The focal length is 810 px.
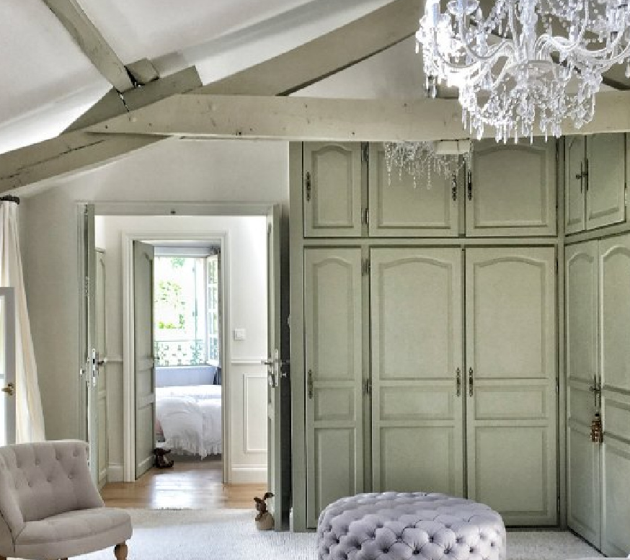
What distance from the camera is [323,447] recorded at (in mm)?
4961

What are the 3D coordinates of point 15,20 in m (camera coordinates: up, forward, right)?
(0.96, 2.99, -1.11)

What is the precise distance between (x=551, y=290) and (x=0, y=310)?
333cm

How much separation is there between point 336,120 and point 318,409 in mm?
1901

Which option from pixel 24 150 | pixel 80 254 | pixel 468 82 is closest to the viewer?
pixel 468 82

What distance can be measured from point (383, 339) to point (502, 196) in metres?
1.14

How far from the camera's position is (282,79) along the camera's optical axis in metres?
3.99

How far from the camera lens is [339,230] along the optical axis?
16.4ft

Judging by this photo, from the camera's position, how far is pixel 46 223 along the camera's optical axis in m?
5.70

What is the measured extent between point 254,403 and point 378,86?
2.62 meters

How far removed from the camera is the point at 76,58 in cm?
354

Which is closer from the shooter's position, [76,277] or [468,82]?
[468,82]

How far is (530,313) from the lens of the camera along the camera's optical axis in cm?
506

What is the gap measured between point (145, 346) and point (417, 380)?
2738mm

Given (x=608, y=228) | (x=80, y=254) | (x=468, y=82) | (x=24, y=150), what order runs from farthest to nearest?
(x=80, y=254)
(x=608, y=228)
(x=24, y=150)
(x=468, y=82)

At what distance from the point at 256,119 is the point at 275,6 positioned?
24.1 inches

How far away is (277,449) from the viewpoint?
5.20m

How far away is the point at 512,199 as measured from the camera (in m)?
5.07

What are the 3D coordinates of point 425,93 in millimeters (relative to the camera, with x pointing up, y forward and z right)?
(1169, 5163, 692)

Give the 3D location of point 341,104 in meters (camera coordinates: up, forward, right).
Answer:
(0.84, 3.90, 0.12)

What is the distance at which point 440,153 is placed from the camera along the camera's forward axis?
412cm

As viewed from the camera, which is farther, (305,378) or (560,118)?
(305,378)

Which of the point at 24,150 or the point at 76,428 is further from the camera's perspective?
the point at 76,428
